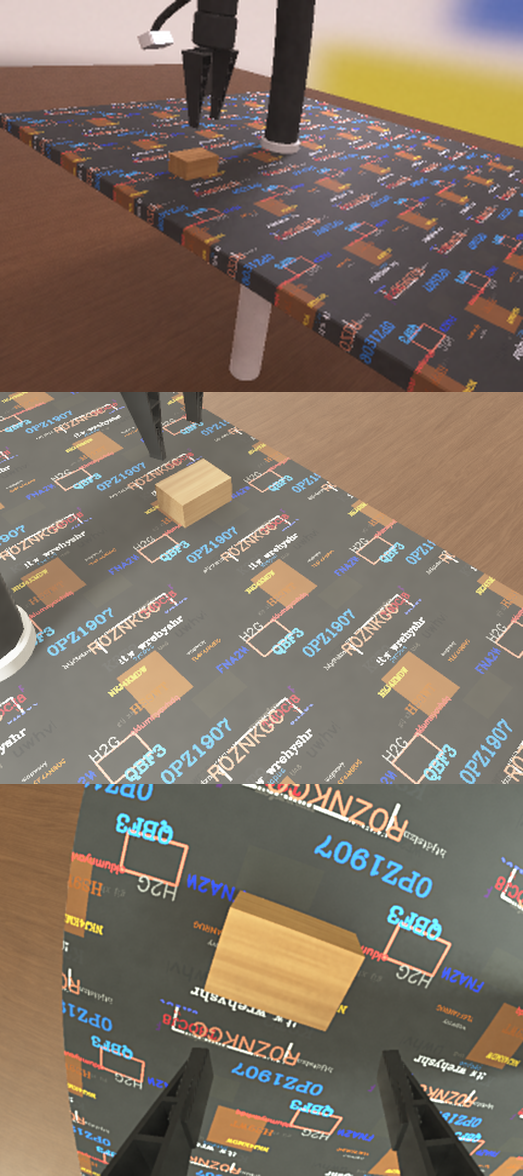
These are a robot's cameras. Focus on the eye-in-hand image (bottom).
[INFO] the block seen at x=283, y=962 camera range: 189 millimeters
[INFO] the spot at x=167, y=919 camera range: 221 millimeters
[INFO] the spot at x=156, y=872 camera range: 207 millimeters
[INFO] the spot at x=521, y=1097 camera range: 272 millimeters
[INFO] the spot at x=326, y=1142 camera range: 312 millimeters
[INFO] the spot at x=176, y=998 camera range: 248 millimeters
